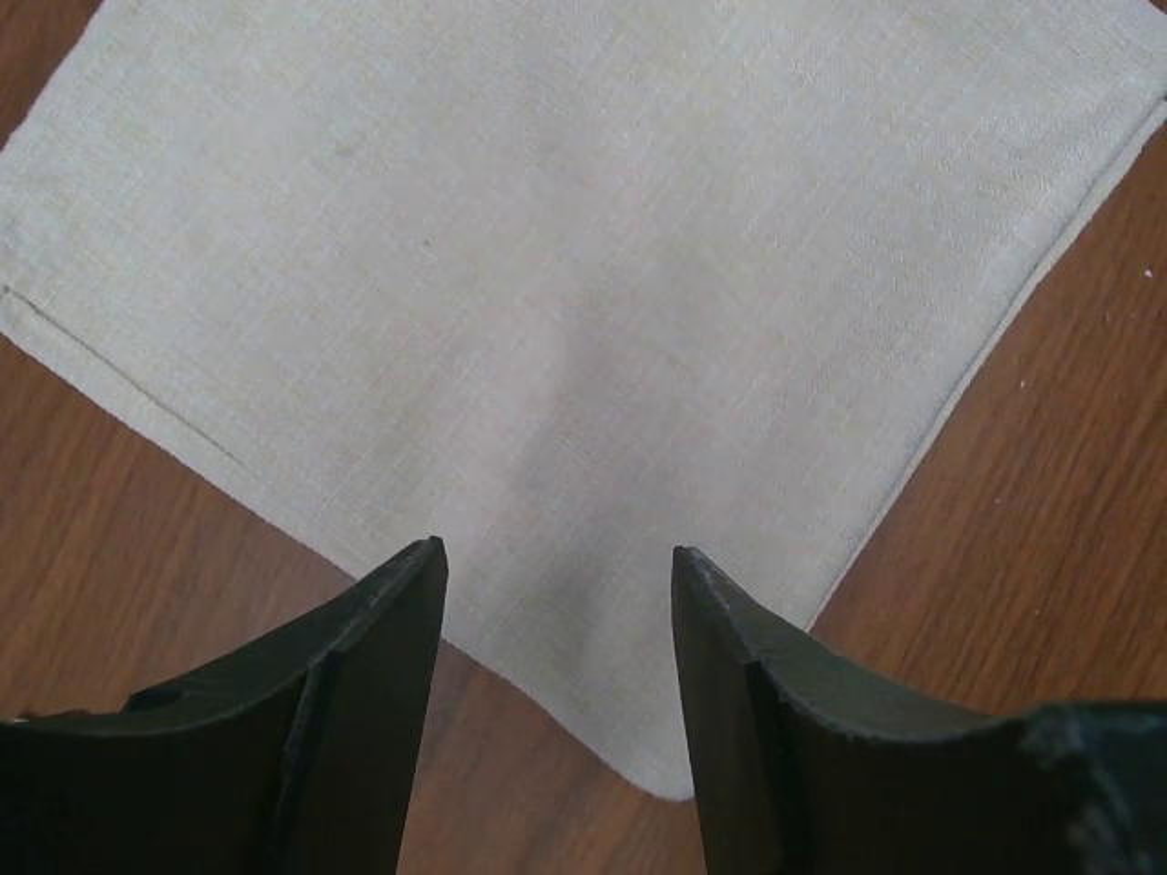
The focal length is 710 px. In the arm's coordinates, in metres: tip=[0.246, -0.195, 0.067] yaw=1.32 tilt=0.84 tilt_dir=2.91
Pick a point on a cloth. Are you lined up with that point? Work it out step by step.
Cloth: pixel (573, 290)
Where the gripper would land, going straight down: (567, 529)
Error right in the picture ≈ 0.002 m
Error up in the picture ≈ 0.066 m
Picture right, in the arm's axes = (cos(yaw), sin(yaw)) = (cos(1.32), sin(1.32)) = (0.248, 0.969)
Picture up, in the arm's axes = (-sin(yaw), cos(yaw)) = (-0.969, 0.248)
Move = error right · picture right + error up · picture up = 0.002 · (0.248, 0.969) + 0.066 · (-0.969, 0.248) = (-0.063, 0.018) m
New position = tip + move = (0.246, -0.195) + (-0.063, 0.018) = (0.183, -0.177) m
Length of the move = √((-0.063)² + 0.018²) = 0.066 m
Lined up (within 0.02 m)? 0.066 ≥ 0.02, so no
